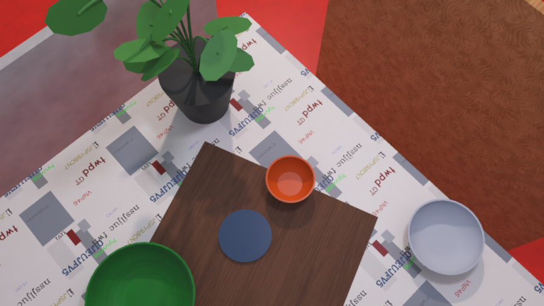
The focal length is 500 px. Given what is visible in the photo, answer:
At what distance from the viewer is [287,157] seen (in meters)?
0.84

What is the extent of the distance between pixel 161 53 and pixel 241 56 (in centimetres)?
18.5

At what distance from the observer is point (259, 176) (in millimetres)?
863

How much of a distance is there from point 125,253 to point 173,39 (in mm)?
347

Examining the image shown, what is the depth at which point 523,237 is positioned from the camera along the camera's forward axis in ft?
4.29

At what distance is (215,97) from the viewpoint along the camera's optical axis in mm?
790

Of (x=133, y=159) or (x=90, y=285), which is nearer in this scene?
(x=90, y=285)

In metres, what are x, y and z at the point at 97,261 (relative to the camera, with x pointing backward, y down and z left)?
(-0.810, 0.178, 0.285)

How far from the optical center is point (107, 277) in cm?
78.0

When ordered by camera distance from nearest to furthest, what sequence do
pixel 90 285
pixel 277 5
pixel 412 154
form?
pixel 90 285, pixel 412 154, pixel 277 5

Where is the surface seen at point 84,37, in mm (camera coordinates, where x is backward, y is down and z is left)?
(-886, -205, 336)

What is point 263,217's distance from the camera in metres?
0.83

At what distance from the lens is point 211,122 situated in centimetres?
89.7

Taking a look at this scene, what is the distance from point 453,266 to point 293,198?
28.0cm

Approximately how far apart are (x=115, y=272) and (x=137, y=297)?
0.05 m

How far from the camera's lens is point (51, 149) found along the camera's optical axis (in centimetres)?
105.7

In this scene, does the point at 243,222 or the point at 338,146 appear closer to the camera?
the point at 243,222
